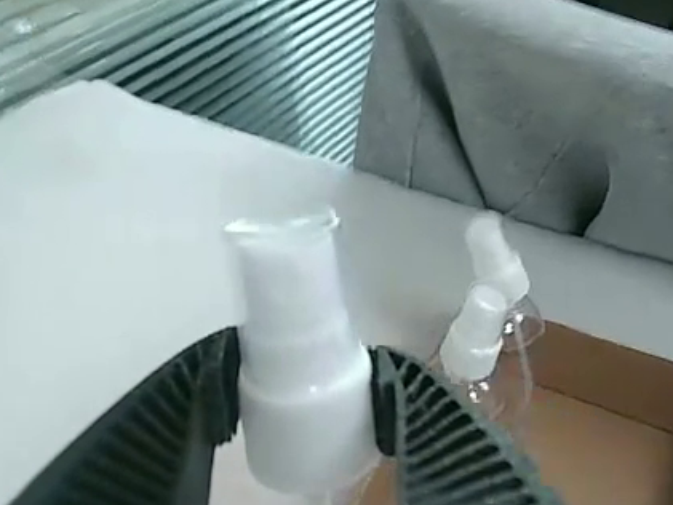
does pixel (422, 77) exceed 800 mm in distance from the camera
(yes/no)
no

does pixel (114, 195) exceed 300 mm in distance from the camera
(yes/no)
yes

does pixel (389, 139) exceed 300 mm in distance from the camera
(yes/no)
yes

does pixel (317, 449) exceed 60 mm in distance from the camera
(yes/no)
yes

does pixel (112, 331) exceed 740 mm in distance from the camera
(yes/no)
no

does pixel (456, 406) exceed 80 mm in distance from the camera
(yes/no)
yes

